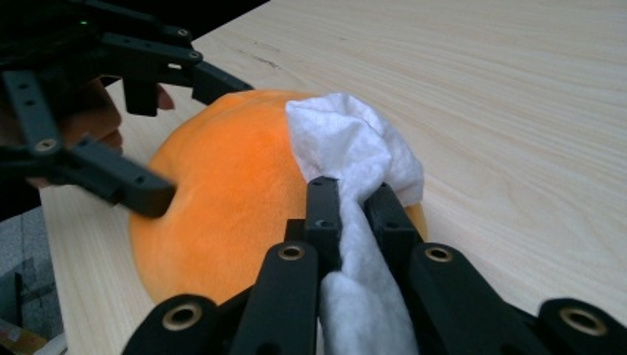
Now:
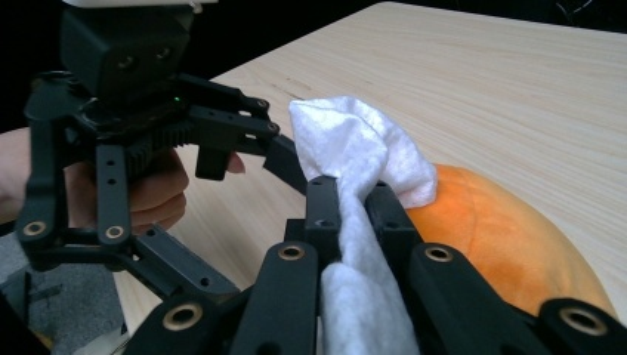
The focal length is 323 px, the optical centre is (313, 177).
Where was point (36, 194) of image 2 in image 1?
moved
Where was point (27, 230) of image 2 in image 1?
moved
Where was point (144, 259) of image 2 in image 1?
moved
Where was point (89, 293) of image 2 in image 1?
hidden
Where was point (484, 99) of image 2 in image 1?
[469, 45]
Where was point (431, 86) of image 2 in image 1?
[410, 36]
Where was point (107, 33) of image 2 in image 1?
out of view
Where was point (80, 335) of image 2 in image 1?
hidden
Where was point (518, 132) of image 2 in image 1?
[508, 76]
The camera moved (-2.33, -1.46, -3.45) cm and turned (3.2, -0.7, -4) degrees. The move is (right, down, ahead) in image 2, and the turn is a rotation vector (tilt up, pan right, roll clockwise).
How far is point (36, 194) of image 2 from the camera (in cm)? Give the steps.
In image 1: it moved, so can't triangulate
Estimated depth ≈ 11.6 cm
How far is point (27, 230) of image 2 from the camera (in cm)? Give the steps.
In image 1: it moved, so can't triangulate
Estimated depth ≈ 10.8 cm
